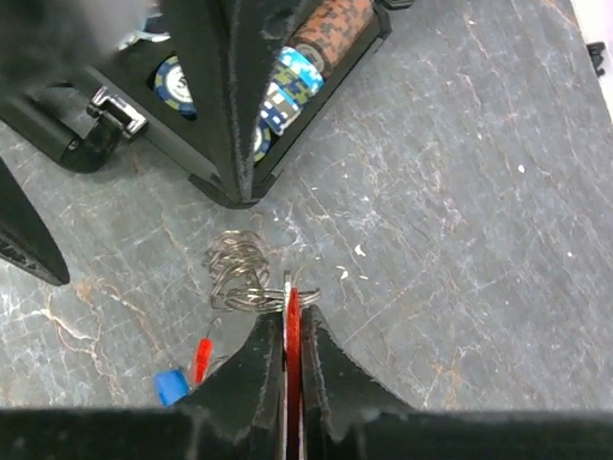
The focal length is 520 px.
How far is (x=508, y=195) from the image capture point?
502 mm

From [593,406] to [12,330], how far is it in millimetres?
501

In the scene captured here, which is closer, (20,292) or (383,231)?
(20,292)

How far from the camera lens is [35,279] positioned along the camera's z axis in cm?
34.3

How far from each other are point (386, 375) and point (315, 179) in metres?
0.171

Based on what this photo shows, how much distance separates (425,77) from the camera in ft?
1.629

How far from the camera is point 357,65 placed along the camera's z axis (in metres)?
0.407

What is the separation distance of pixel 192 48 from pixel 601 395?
1.711 ft

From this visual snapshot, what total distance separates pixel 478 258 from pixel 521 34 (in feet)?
0.837

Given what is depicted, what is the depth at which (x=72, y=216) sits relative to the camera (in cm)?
35.9

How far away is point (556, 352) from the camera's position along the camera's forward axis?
1.590 ft

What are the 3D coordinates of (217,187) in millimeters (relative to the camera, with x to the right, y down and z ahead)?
(-62, -29, 357)

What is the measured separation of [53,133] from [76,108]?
34 mm

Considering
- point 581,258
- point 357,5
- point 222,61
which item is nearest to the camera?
point 222,61

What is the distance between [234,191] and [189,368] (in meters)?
0.233

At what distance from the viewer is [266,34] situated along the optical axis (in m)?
0.110

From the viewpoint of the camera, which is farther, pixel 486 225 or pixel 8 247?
pixel 486 225

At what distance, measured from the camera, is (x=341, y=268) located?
42.4 centimetres

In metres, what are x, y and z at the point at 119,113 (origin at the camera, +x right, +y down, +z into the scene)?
(-0.121, -0.075, 0.333)

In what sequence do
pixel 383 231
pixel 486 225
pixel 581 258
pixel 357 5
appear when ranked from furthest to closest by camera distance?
1. pixel 581 258
2. pixel 486 225
3. pixel 383 231
4. pixel 357 5

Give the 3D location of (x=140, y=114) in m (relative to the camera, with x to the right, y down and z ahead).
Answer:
(-0.107, -0.075, 0.336)

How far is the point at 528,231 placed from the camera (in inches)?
19.79

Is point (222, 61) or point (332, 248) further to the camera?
point (332, 248)
